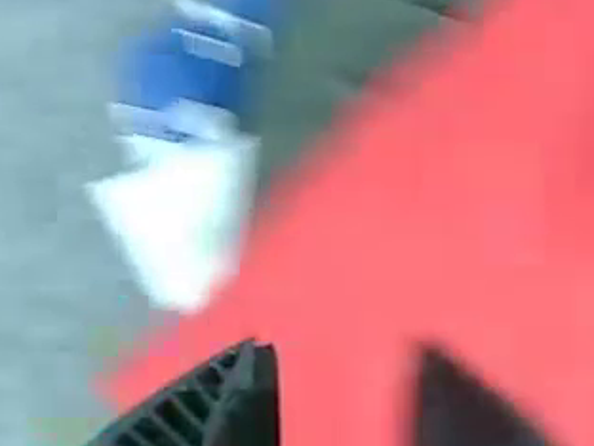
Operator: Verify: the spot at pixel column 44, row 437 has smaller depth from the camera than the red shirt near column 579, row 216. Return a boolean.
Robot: false
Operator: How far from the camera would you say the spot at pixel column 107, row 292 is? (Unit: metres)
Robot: The camera is 0.290 metres from the spot at pixel column 107, row 292.
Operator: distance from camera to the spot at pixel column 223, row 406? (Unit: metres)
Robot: Roughly 0.115 metres from the viewpoint.
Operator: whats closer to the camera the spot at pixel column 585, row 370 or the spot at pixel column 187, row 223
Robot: Closer: the spot at pixel column 585, row 370
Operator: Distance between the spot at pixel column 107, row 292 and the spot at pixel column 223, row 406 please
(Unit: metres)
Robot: 0.183 metres
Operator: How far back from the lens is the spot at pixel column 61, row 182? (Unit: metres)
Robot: About 0.290 metres from the camera.
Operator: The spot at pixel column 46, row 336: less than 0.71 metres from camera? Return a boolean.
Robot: true
